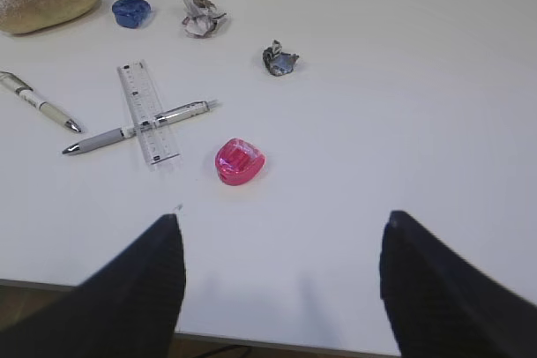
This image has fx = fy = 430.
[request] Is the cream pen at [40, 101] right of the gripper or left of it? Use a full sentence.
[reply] In this image, the cream pen at [40, 101] sits on the gripper's left.
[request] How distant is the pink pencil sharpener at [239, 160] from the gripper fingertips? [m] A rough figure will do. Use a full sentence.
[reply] Distance from the claw tips to the pink pencil sharpener at [239, 160] is estimated at 0.26 metres.
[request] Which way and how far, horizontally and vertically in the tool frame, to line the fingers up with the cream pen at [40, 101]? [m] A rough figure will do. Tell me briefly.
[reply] The gripper should go 0.23 metres left and 0.08 metres down.
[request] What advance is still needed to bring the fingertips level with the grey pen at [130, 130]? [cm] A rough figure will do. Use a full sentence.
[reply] Depth-wise, along the approach, the grey pen at [130, 130] lies in front of the fingers by 28 centimetres.
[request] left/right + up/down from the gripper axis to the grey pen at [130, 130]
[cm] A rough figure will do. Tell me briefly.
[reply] It's 14 centimetres left and 9 centimetres down.
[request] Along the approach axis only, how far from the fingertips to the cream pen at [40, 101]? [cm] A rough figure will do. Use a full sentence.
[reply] In the gripper's forward direction, the gap from the tips to the cream pen at [40, 101] measures 32 centimetres.
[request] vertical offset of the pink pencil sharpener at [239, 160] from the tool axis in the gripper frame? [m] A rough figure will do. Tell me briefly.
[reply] Move the gripper 0.10 metres down.
